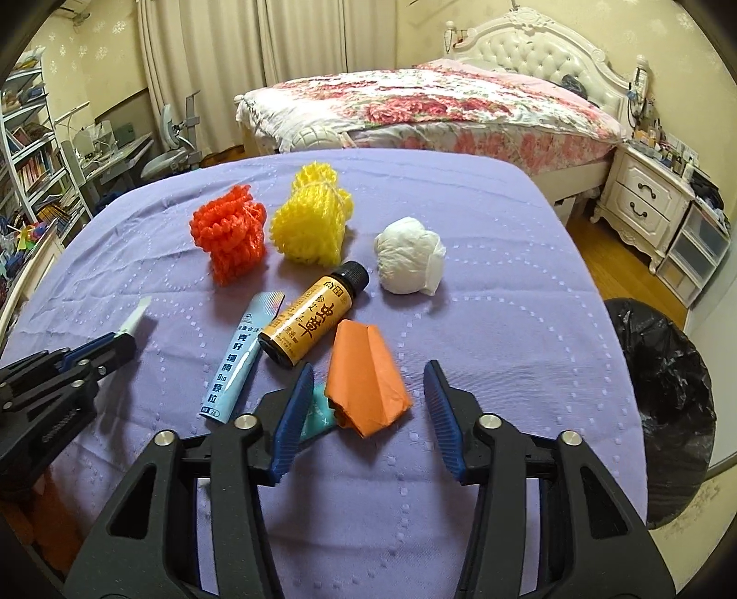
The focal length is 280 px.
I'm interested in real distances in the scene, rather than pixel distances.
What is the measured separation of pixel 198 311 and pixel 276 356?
82 millimetres

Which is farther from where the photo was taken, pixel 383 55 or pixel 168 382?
pixel 383 55

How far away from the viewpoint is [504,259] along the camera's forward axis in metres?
0.184

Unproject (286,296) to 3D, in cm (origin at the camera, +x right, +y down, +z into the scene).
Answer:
(-5.2, -0.1, 17.4)

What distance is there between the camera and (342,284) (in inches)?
6.08

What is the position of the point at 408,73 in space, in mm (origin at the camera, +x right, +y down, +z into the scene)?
(231, -1335, 1302)

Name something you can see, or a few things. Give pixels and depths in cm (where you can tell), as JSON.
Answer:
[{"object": "crumpled orange paper", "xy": [369, 383], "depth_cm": 11.8}, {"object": "white paper wad", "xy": [410, 263], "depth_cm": 15.5}, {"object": "light-blue sachet", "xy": [240, 360], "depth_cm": 13.4}, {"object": "teal sachet", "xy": [318, 415], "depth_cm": 11.8}, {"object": "black-lined bin", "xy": [668, 406]}, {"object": "brown bottle", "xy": [313, 318], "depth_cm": 13.9}]

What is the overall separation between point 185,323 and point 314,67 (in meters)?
2.898

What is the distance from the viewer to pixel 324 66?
2033mm

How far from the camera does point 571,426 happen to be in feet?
0.341

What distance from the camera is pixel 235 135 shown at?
2.166 m

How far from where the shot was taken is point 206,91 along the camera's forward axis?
1.697 m

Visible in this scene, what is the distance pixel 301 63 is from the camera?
6.305 feet

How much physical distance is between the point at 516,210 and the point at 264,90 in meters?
1.344

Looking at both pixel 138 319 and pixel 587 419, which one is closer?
pixel 587 419

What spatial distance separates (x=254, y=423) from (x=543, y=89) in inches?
74.15

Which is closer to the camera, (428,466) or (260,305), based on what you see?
(428,466)

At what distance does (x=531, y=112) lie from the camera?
653mm
